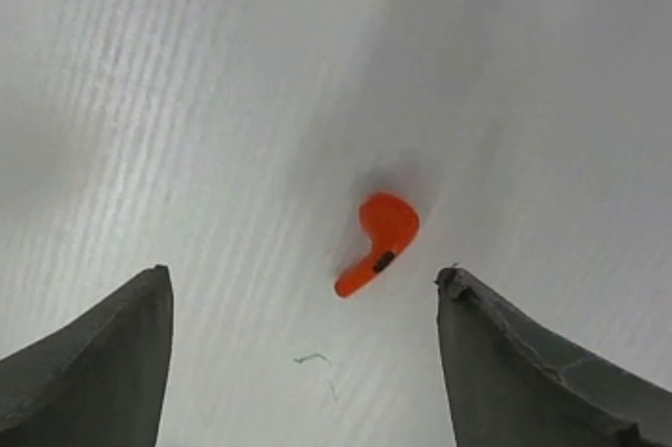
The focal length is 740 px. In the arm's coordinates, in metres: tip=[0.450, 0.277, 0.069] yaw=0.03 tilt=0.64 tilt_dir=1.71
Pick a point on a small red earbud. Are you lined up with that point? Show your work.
Small red earbud: pixel (386, 217)
Going straight down, the gripper lands at: (320, 211)
Gap right in the picture ≈ 0.018 m
Gap up in the picture ≈ 0.000 m
Picture right, in the arm's axes = (cos(yaw), sin(yaw)) = (cos(0.03), sin(0.03)) = (1.000, 0.030)
Picture up, in the arm's axes = (-sin(yaw), cos(yaw)) = (-0.030, 1.000)
Move = gap right · picture right + gap up · picture up = 0.018 · (1.000, 0.030) + 0.000 · (-0.030, 1.000) = (0.018, 0.001) m
Goal = tip + move = (0.450, 0.277) + (0.018, 0.001) = (0.468, 0.278) m
Length of the move = √(0.018² + 0.001²) = 0.018 m
Lined up (within 0.02 m)? 0.018 < 0.02, so yes
